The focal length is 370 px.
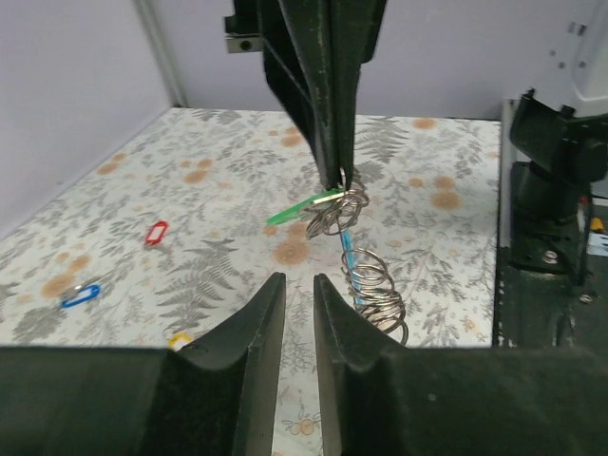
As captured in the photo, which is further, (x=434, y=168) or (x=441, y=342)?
(x=434, y=168)

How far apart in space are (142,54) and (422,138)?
636 millimetres

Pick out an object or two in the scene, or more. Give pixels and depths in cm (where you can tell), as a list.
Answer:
- narrow bright blue strip [348,248]
- keys [302,208]: 16.8 cm

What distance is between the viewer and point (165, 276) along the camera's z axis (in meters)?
0.470

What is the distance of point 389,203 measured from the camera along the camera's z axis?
20.15 inches

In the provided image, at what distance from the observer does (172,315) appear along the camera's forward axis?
0.423m

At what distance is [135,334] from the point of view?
41.0 cm

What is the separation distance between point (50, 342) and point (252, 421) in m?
0.466

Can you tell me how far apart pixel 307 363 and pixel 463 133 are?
46.8cm

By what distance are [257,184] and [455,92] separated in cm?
41.8

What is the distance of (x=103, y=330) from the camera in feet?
1.382

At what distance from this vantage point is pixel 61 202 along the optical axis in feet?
2.090

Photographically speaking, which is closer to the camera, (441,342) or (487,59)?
(441,342)

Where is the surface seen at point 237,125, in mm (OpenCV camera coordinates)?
(-141, -219, 755)

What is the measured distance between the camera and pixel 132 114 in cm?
81.1

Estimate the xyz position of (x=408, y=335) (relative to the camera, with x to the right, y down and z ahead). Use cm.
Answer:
(10.1, 10.1, 36.3)

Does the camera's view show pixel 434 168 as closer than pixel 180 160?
Yes

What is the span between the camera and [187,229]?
0.534 meters
